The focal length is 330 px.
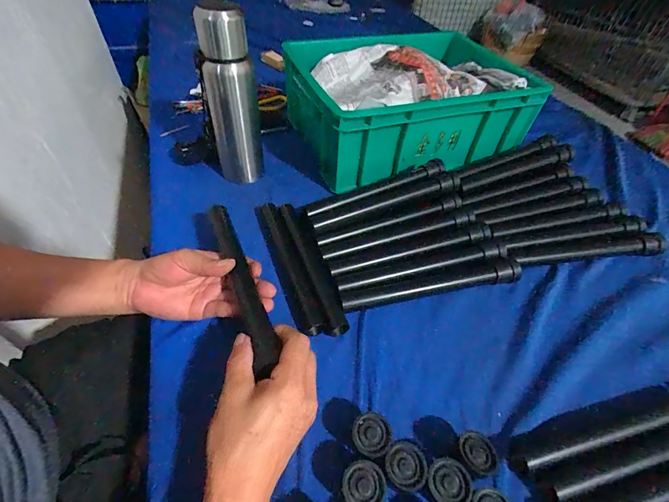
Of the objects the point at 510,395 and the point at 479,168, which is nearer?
the point at 510,395

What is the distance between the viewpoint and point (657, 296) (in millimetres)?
448

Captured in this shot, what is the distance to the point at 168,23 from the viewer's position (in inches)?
51.63

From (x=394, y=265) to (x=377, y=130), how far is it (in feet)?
0.677

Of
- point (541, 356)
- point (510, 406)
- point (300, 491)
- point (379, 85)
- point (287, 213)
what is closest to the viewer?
point (300, 491)

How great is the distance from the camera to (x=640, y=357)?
0.394 m

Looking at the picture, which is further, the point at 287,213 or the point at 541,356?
the point at 287,213

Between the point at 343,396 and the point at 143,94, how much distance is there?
1146mm

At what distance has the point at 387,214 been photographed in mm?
495

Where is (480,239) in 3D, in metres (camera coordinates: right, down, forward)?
(0.214, -0.017, 0.487)

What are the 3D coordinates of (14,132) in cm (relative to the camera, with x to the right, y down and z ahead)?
(-63.8, -23.7, 66.3)

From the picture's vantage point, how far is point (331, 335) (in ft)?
1.269

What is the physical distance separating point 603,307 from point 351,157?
1.335 ft

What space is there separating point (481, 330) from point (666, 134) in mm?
2439

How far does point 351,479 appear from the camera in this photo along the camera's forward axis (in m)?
0.276

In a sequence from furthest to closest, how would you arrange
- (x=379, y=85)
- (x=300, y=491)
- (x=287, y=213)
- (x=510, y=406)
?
(x=379, y=85) → (x=287, y=213) → (x=510, y=406) → (x=300, y=491)

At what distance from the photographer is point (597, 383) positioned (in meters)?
0.372

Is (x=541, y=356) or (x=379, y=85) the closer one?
(x=541, y=356)

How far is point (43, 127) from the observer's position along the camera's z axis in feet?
2.456

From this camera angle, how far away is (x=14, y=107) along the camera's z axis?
0.669m

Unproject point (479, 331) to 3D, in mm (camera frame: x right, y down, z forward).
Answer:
(178, 99, 407)

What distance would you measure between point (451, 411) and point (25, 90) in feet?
3.258

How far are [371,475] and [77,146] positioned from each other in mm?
1020
